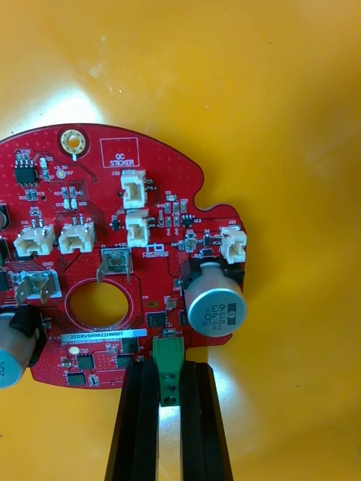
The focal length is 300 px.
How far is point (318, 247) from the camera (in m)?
0.094
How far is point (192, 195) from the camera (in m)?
0.082
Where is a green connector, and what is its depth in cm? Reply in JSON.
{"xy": [168, 346], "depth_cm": 9.4}
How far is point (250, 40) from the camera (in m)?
0.079
